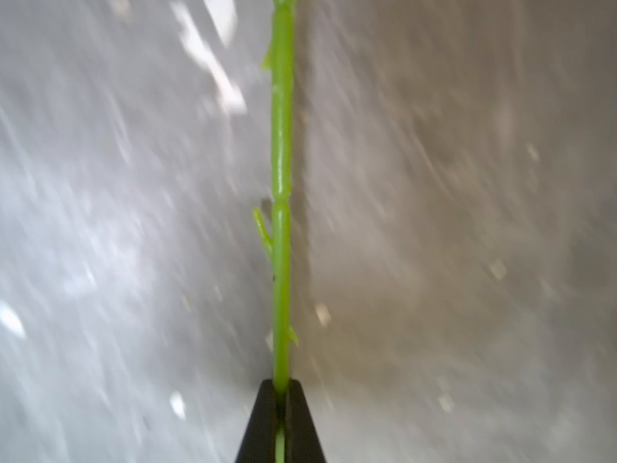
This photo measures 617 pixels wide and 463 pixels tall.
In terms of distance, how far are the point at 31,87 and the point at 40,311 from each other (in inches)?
2.25

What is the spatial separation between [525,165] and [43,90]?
0.134 m

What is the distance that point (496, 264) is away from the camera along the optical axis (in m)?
0.107

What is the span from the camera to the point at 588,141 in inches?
3.93

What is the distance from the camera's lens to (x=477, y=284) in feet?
0.353

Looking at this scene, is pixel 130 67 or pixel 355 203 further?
pixel 355 203

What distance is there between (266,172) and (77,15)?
2.15 inches

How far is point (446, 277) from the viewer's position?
10.4cm

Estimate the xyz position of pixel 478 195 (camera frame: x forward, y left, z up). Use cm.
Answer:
(9.7, -5.2, 1.0)

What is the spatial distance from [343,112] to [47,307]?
0.326 feet

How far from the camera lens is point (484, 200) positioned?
9.8 cm

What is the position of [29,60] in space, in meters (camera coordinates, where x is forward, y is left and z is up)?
(0.060, 0.065, 0.037)

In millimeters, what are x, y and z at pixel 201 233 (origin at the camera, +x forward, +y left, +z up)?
(81, 31, 0)

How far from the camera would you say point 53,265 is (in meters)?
0.074

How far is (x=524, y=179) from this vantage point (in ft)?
0.325

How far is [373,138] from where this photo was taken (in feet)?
0.276

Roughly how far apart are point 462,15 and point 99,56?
3.59 inches

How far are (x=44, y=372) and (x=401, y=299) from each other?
11.6 cm

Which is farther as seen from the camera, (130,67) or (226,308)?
(226,308)

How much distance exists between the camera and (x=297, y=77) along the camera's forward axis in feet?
0.246
